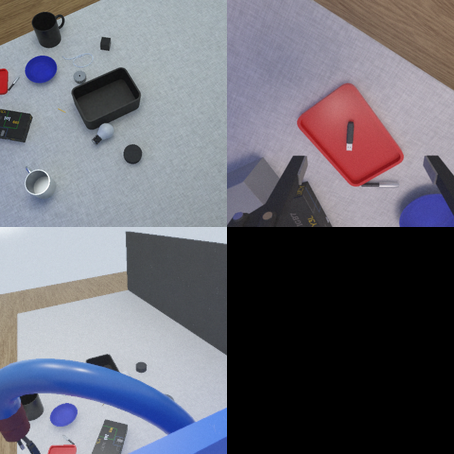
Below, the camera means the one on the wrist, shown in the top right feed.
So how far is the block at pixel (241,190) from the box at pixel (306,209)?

Somewhere around 10.1 centimeters.

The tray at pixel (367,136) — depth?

Approximately 29.0 centimeters.

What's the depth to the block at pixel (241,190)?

Roughly 27.2 centimeters from the viewpoint.

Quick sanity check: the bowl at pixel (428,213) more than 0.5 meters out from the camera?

No.

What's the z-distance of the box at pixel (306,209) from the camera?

It's roughly 31.0 centimeters from the lens.

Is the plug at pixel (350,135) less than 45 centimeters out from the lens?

Yes.

